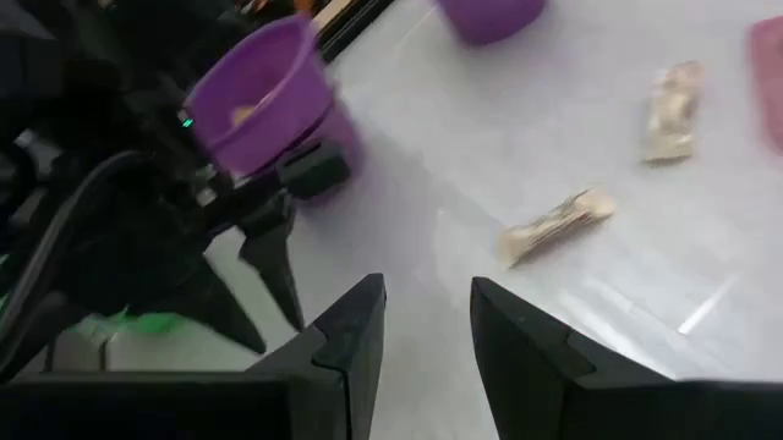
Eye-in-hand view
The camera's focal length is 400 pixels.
If I want the fingers aimed exactly at the wider purple bucket at pixel (267, 77), how do I shift them without going forward?
A) 0.150 metres left and 0.051 metres down
B) 0.150 metres right and 0.051 metres up
C) 0.150 metres left and 0.051 metres up
D) 0.150 metres right and 0.051 metres down

C)

Measured only along the gripper's pointing direction, how far away from the fingertips is the wider purple bucket at pixel (267, 77)?
A) 0.212 metres
B) 0.366 metres

B)

Would the gripper still be short of the pale wrapper at pixel (589, 207) after advancing 0.09 metres in the direction it points?
A) No
B) Yes

B)

